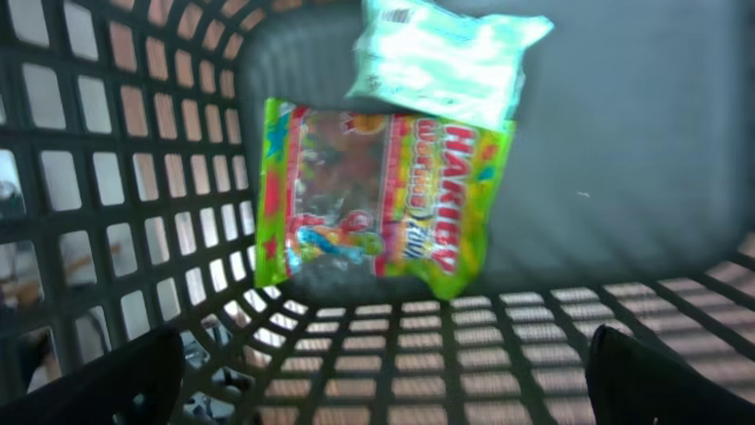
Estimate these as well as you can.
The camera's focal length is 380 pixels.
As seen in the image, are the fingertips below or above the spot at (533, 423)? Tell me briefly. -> In the image, the fingertips are above the spot at (533, 423).
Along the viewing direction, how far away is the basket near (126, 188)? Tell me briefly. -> The basket sits 20.3 cm from the camera.
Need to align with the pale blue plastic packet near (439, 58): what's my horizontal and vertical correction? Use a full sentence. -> The sideways and vertical offset from the gripper's axis to the pale blue plastic packet near (439, 58) is 4.3 cm to the right and 5.2 cm up.
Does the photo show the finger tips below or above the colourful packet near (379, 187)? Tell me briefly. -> In the photo, the finger tips are below the colourful packet near (379, 187).
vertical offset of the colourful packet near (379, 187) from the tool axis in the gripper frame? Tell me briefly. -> Move the gripper 3.4 cm down.
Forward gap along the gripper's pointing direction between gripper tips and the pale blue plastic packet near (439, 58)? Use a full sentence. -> Along the gripper's pointing direction, the pale blue plastic packet near (439, 58) lies ahead of the fingertips by 22.5 cm.
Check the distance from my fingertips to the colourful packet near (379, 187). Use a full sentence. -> The straight-line distance between the gripper tips and the colourful packet near (379, 187) is 19.5 cm.
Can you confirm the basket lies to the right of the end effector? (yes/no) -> No
